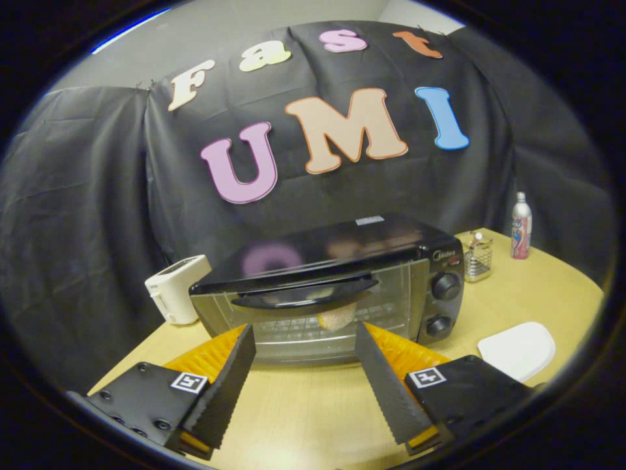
Looking at the spot at pixel (381, 389) and the spot at pixel (172, 153), the one further back is the spot at pixel (172, 153).
Looking at the spot at pixel (277, 114) and the spot at pixel (171, 158), the one further back is the spot at pixel (171, 158).
Looking at the spot at pixel (347, 388) and the spot at pixel (256, 101), the one further back is the spot at pixel (256, 101).
In this image, the depth of the spot at pixel (283, 142) is roughly 0.658 metres.
The vector from the spot at pixel (277, 114) to the spot at pixel (256, 101) has a length of 0.124 metres.
